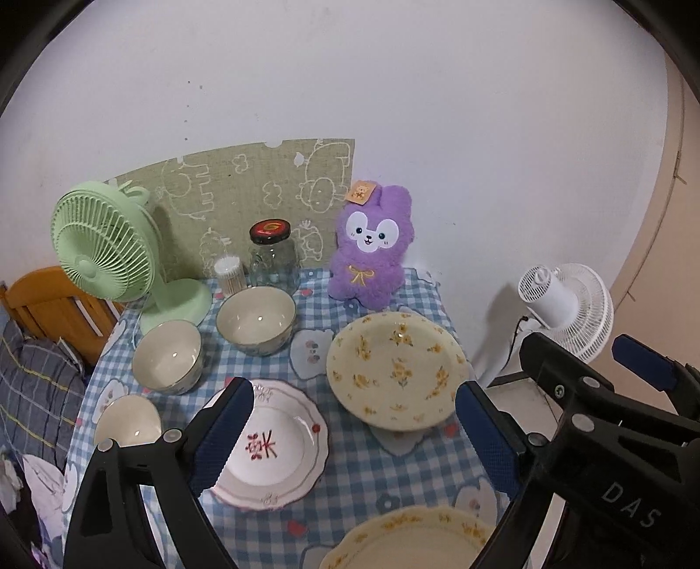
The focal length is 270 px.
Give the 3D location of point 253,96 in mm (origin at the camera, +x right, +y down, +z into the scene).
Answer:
(-162, -339, 316)

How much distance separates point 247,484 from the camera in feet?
0.82

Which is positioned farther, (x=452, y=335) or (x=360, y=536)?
(x=452, y=335)

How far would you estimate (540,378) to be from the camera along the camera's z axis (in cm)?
8.2

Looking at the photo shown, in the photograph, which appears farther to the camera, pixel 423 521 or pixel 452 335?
pixel 452 335

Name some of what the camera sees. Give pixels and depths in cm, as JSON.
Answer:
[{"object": "checked tablecloth", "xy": [385, 477], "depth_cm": 27.6}, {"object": "white plate", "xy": [274, 447], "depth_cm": 29.5}, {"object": "yellow floral plate", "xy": [396, 370], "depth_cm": 39.1}]

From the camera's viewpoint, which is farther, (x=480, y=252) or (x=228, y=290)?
(x=480, y=252)

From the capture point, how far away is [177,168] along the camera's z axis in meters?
0.37

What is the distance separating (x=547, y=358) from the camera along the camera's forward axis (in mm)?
85

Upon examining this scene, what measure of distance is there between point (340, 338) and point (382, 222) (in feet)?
0.66

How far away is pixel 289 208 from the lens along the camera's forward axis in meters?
0.47

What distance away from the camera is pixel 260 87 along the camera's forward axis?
1.008ft

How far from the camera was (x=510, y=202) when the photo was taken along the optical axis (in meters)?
0.50

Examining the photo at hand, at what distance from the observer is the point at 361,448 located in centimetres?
30.6

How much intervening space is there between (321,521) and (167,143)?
0.62m

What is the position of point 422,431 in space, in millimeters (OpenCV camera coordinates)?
(93, 169, 324)

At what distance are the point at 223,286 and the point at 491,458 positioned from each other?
1.684ft

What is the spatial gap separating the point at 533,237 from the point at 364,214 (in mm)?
474
